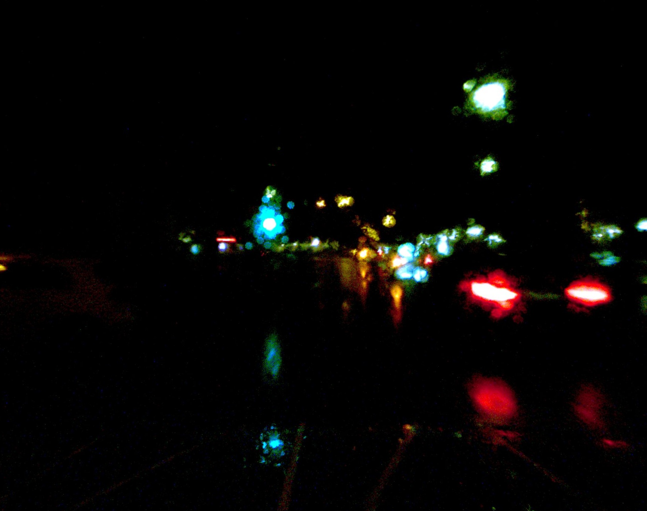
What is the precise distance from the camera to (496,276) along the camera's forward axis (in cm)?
496

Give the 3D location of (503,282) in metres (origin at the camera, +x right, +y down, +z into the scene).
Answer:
(2.48, 0.37, 4.85)

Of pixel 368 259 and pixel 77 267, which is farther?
pixel 368 259

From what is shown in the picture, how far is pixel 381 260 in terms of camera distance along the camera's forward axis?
1048 inches

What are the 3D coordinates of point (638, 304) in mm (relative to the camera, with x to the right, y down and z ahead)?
(8366, 1311, 9548)

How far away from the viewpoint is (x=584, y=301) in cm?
465

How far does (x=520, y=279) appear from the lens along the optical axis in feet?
15.7

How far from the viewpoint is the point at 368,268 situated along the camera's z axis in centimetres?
2661

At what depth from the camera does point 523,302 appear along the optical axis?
4758 millimetres

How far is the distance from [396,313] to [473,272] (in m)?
2.68

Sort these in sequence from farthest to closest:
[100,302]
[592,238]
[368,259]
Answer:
[592,238]
[368,259]
[100,302]

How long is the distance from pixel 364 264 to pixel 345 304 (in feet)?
56.1

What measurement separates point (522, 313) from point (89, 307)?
18.1 ft

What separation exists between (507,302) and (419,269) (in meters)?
11.0

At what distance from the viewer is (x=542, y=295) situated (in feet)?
15.3

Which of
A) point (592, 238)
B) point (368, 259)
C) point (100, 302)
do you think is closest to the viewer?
point (100, 302)

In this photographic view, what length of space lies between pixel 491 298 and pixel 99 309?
17.0ft

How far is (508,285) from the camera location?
15.6 feet

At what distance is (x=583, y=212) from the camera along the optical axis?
8289 cm

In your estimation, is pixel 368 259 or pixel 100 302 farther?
pixel 368 259

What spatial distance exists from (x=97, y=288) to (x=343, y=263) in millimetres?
25360

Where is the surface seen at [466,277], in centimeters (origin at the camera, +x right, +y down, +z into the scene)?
(251, 38, 609)
